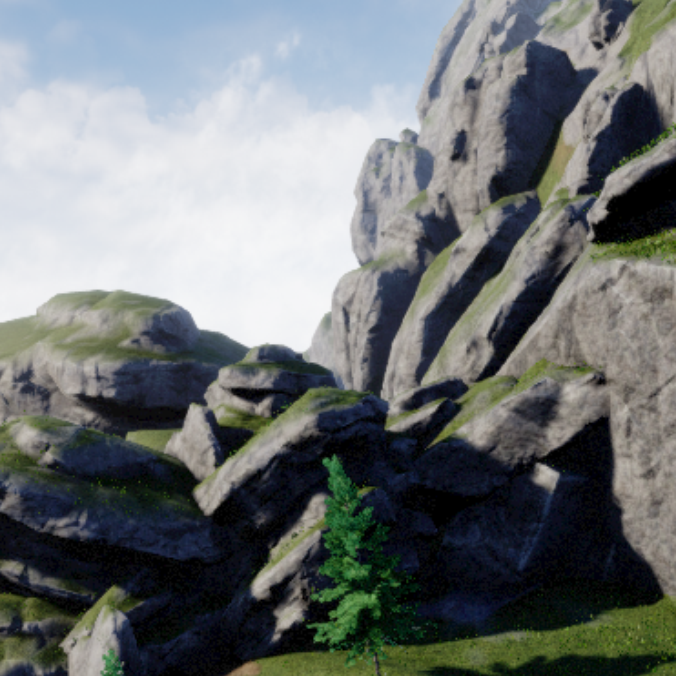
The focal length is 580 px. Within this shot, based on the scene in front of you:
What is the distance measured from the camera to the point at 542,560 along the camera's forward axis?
3358cm

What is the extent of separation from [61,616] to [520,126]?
68.0 m

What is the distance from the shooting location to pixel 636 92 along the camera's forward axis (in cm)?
5326

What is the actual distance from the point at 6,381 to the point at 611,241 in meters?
58.9

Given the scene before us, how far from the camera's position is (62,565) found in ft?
110

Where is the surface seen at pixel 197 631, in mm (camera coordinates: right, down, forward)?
(-7792, 16416, 31640)

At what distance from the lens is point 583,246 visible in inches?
1815

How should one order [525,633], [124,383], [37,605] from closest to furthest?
[525,633]
[37,605]
[124,383]

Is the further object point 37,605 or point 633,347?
point 37,605

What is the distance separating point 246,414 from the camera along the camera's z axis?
136 feet

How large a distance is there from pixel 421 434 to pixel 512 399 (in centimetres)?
706

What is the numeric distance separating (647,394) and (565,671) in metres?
13.8

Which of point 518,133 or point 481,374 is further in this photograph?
point 518,133

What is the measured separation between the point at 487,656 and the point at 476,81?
71.7m

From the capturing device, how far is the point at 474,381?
44.1 meters

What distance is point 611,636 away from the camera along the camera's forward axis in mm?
26657

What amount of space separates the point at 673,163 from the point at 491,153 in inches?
1665

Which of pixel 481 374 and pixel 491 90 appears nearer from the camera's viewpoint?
pixel 481 374

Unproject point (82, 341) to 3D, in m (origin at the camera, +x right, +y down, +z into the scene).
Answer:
(-26.70, 0.57, 61.69)

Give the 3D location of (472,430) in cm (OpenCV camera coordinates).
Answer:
(808, 563, 3437)

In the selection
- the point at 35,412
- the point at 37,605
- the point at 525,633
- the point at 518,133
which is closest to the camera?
the point at 525,633

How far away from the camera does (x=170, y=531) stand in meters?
32.0

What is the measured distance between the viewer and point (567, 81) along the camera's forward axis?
76.5m
